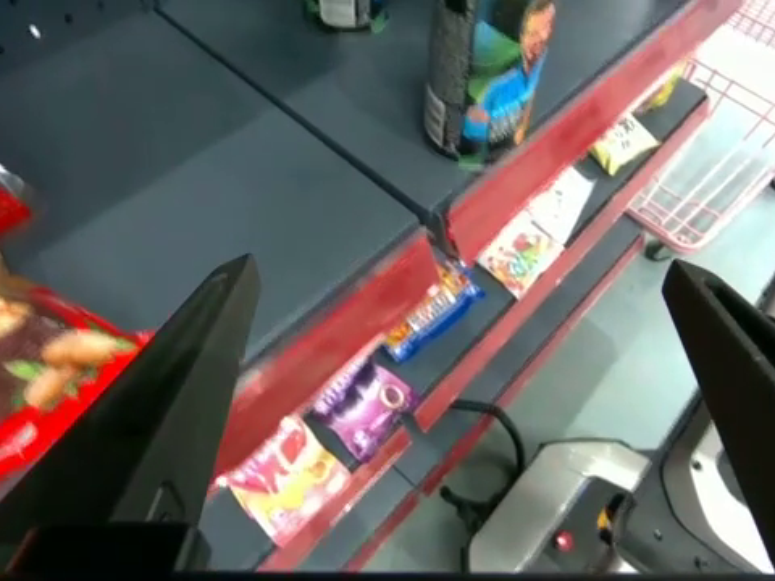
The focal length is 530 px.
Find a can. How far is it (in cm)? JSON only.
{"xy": [493, 33], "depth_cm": 26.9}
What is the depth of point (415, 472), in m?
1.040
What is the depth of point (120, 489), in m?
0.068
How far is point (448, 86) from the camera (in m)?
0.302
